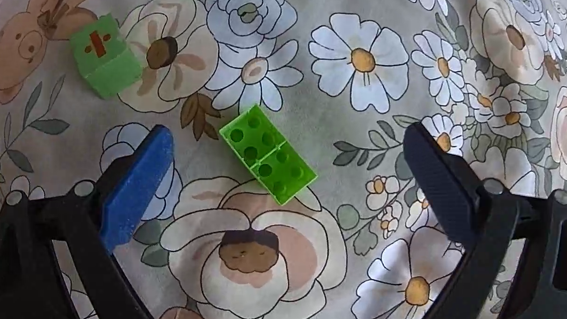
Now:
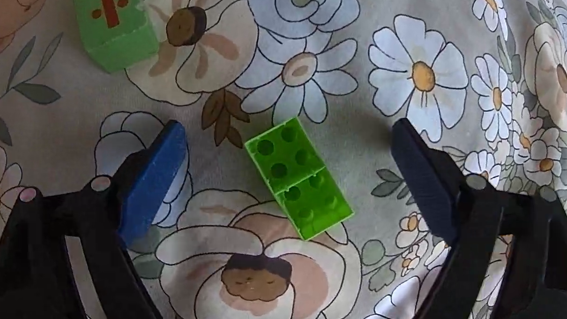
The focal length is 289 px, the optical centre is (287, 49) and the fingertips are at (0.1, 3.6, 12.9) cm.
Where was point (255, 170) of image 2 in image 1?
[232, 155]
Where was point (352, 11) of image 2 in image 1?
[291, 18]
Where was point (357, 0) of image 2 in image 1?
[294, 8]
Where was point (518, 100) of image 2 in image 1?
[469, 65]
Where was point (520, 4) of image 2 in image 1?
out of view
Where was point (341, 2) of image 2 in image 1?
[281, 12]
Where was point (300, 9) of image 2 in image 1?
[249, 24]
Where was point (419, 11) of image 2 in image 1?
[352, 7]
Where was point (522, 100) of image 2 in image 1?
[474, 64]
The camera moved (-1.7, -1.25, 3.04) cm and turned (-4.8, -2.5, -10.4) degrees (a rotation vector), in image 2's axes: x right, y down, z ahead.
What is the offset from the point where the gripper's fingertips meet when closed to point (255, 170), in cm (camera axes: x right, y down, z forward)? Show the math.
Match in image 1: (232, 155)
Lens distortion: small
Without the rotation = (232, 155) rotated by (4.8, 2.5, 10.4) degrees = (231, 118)
Disparity in y = 118 - 170 = -52 px
Pixels from centre = 118 - 49 = 69 px
Depth = (focal length * move down - pixels from centre * move ahead) / disparity = (289 * (-1.25) - 69 * 3.04) / (-52) = (-361.25 - 209.76) / (-52) = -571.01 / (-52) = 11.0 cm
Right of the camera ≈ -1.3 cm
Down from the camera ≈ 5.0 cm
Offset = (right, down, depth) - fingertips = (-1.3, 5.0, 11.0) - (0.1, 3.6, 12.9) = (-1.4, 1.4, -1.9) cm
Between the fingers? yes
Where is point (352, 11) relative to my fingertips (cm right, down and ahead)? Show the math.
Match in image 1: (291, 18)
Lens distortion: small
Without the rotation = (291, 18) rotated by (4.8, 2.5, 10.4) degrees = (312, -4)
Disparity in x = 312 - 352 = -40 px
Pixels from centre = 312 - 287 = 25 px
Depth = (focal length * move right - pixels from centre * move ahead) / disparity = (289 * (-1.7) - 25 * 3.04) / (-40) = (-491.3 - 76) / (-40) = -567.3 / (-40) = 14.2 cm
Right of the camera = (x - centre x) * depth / focal length = (352 - 287) * 14.2 / 289 = 3.2 cm
Down from the camera = (y - centre y) * depth / focal length = (11 - 49) * 14.2 / 289 = -1.9 cm
Offset = (right, down, depth) - fingertips = (3.2, -1.9, 14.2) - (0.1, 3.6, 12.9) = (3.1, -5.5, 1.3) cm
Between the fingers? no
